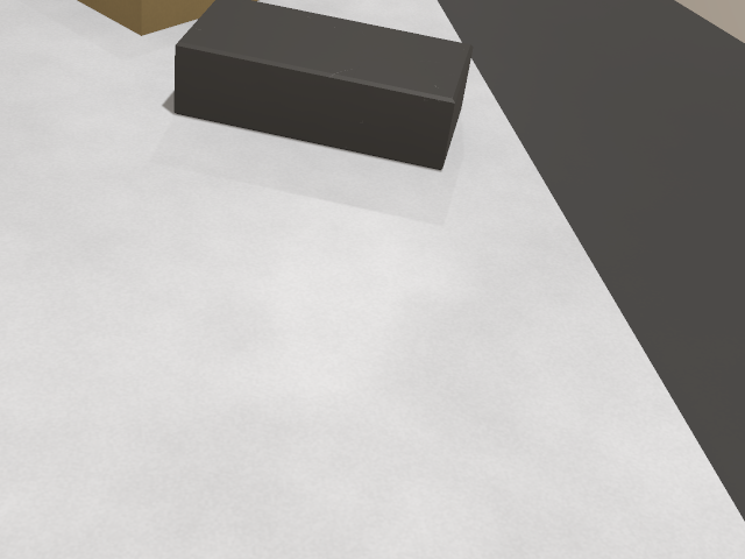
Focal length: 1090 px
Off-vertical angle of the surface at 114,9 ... 0°
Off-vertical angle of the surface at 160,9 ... 0°
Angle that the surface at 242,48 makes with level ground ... 1°
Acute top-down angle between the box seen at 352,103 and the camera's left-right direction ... 12°
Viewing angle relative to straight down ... 54°
